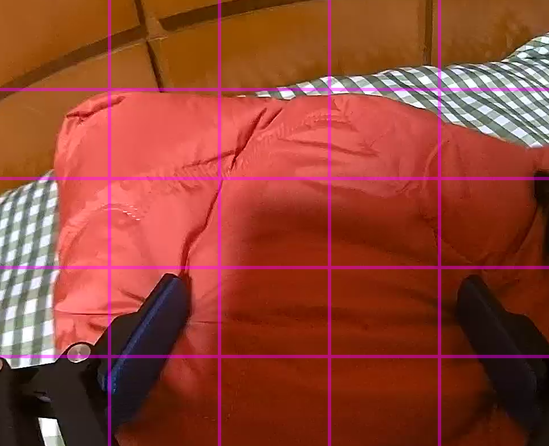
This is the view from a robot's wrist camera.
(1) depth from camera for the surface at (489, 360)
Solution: 8.2 centimetres
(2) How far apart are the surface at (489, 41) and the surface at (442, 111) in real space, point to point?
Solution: 31.7 centimetres
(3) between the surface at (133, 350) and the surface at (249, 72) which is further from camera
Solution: the surface at (249, 72)
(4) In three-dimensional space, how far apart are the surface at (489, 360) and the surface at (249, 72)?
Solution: 43.9 centimetres
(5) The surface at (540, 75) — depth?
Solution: 41.2 centimetres
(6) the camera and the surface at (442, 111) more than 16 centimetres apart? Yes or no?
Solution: yes
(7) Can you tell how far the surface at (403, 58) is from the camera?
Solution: 48.4 centimetres
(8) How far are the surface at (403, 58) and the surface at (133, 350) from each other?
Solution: 54.9 centimetres
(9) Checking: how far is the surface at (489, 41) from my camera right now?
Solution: 49.8 centimetres
